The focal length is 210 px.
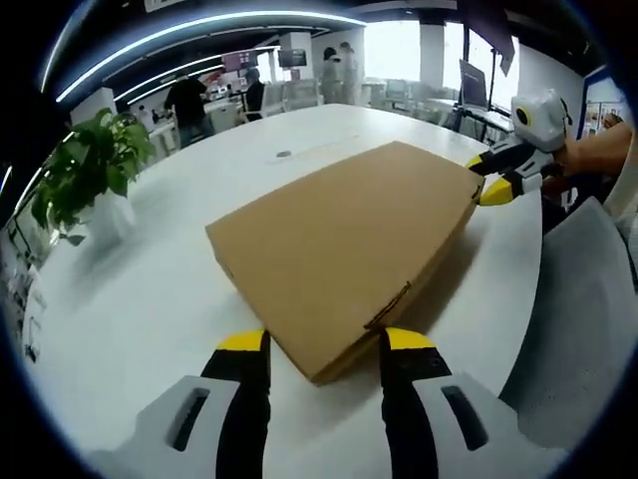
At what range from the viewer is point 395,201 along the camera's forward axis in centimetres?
17.4

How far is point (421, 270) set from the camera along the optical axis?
124 millimetres

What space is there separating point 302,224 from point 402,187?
0.105 meters

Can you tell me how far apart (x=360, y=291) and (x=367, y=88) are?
5.178 m

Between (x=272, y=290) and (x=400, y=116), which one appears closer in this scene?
(x=272, y=290)

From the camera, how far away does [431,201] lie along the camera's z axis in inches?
6.93

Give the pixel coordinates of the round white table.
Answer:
(130, 299)

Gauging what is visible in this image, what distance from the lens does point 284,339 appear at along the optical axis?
9.8cm

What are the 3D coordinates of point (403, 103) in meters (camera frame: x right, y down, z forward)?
(1.680, -2.954, 3.738)

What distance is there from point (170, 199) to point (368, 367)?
53.0cm

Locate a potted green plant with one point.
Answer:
(85, 170)

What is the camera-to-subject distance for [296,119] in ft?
2.700

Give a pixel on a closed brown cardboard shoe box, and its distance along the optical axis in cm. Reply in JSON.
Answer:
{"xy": [339, 239], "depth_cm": 14.4}

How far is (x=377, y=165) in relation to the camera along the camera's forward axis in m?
0.222

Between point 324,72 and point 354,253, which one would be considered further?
point 324,72

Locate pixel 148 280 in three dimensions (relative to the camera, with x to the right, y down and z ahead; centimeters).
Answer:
(-27.9, 6.7, 23.5)

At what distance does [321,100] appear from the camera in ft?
8.843

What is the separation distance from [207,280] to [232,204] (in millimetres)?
171

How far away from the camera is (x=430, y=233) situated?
0.146 meters

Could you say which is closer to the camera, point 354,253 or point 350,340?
point 350,340
